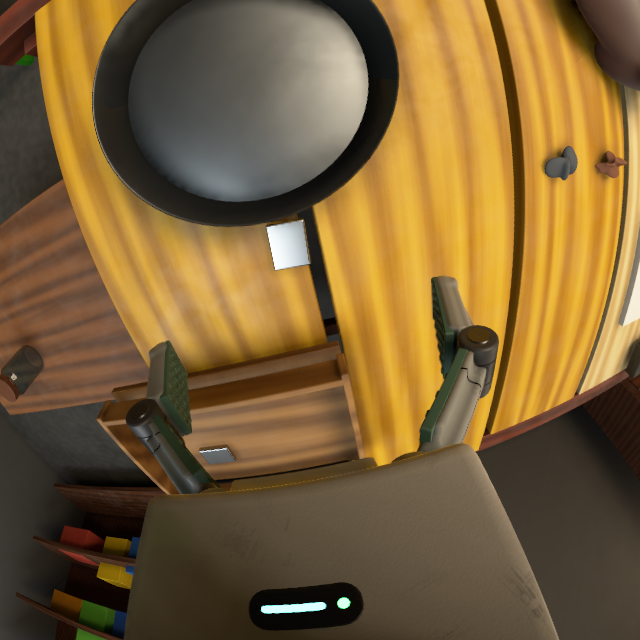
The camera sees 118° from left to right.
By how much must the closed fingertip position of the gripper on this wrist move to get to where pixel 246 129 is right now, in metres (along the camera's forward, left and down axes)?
(0.064, 0.052, -0.164)

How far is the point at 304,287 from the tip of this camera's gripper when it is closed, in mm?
154

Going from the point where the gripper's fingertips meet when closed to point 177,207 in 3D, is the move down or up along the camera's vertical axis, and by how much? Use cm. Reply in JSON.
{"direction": "up", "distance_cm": 9.5}

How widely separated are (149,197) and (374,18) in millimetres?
227

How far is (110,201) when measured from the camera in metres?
0.24

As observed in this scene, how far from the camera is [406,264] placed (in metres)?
0.30

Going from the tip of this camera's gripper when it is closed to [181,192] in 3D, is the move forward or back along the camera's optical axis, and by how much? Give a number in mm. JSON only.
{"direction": "forward", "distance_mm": 79}

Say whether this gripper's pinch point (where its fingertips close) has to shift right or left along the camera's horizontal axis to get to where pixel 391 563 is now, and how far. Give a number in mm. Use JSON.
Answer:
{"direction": "right", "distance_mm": 21}

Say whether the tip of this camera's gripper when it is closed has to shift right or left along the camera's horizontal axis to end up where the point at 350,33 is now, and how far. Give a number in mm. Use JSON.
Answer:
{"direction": "right", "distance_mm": 35}

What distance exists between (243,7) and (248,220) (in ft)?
0.65

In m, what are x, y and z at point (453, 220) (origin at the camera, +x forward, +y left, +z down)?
(0.284, -0.135, -0.101)

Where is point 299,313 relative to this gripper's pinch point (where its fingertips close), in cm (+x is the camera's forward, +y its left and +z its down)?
(16.4, 1.2, -1.1)

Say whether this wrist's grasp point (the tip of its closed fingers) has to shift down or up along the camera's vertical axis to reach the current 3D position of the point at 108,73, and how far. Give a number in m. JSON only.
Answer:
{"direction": "up", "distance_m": 0.204}

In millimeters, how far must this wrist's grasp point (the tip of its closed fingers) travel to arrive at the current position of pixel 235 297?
167

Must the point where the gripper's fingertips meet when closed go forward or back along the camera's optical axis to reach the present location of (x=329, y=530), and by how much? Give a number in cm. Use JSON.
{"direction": "back", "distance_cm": 11.1}

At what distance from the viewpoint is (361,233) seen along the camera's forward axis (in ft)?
0.93

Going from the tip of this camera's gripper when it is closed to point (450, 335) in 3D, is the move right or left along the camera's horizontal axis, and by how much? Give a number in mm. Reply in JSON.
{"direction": "right", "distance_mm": 59}

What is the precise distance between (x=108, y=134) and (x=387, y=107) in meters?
0.22

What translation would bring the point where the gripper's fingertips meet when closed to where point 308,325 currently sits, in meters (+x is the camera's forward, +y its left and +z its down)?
(0.172, 0.003, 0.002)

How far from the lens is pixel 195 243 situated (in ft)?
0.89
